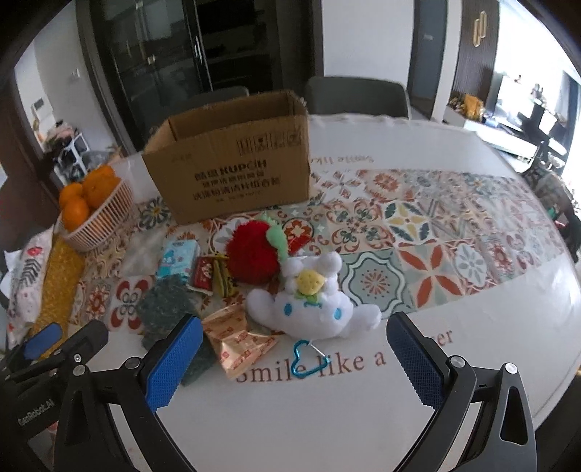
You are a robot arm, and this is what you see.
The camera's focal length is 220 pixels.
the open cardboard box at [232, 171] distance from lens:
28.9 cm
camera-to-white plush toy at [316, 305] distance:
21.2 cm
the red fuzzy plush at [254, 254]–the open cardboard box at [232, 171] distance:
12.7 cm
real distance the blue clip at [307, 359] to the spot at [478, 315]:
25.4 cm
